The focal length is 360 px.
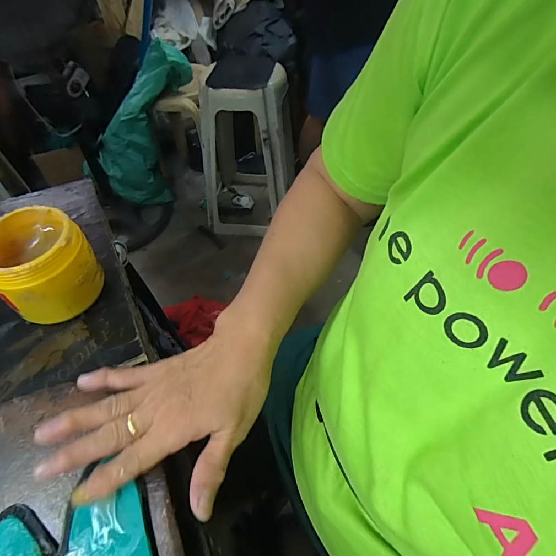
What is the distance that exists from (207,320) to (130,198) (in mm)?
831

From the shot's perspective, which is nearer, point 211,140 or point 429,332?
point 429,332

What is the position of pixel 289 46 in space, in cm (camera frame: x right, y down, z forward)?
(3.8, -89.9, 145.4)

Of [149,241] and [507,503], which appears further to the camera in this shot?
[149,241]

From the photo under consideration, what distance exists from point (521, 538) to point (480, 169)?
0.17m

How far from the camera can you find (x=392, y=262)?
218 millimetres

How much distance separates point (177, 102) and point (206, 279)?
65.7 centimetres

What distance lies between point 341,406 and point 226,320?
112mm

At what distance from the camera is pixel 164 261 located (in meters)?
1.41

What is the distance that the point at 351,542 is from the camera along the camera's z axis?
276mm

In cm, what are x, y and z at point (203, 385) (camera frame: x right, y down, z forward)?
(-5.5, 7.8, 25.2)

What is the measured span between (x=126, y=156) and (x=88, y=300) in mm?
1176

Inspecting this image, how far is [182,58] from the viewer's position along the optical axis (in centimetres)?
124.8

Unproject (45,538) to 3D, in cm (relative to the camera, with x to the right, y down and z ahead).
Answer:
(-16.0, 17.9, 22.9)

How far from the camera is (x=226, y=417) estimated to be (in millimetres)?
247

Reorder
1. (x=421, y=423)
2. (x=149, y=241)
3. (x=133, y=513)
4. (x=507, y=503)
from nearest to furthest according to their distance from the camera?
(x=507, y=503), (x=421, y=423), (x=133, y=513), (x=149, y=241)

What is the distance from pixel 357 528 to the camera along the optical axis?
0.27 m

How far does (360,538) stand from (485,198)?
0.854 feet

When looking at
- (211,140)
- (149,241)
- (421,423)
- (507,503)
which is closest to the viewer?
(507,503)

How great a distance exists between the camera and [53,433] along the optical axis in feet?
0.76

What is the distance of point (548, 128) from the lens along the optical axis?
0.15m

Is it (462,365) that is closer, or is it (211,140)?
(462,365)

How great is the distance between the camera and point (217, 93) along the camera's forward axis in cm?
110.2
